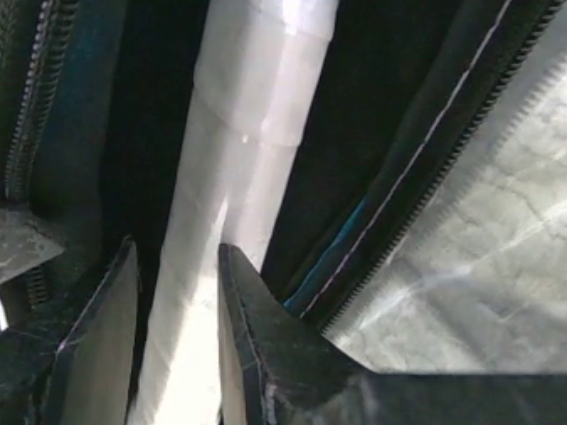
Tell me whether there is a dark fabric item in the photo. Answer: Yes, there is dark fabric in the photo.
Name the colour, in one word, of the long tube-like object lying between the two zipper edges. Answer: White
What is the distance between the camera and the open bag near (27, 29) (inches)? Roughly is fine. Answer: roughly 3 in
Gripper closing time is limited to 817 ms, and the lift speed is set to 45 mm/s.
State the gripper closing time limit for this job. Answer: 817 ms
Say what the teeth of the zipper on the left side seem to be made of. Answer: The zipper teeth seem to be made of dark metal or plastic.
